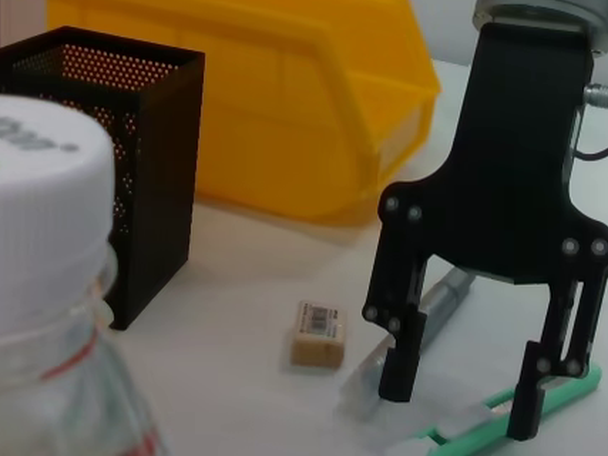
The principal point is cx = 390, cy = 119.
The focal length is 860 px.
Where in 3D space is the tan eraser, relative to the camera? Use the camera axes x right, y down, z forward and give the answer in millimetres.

(-30, 93, 373)

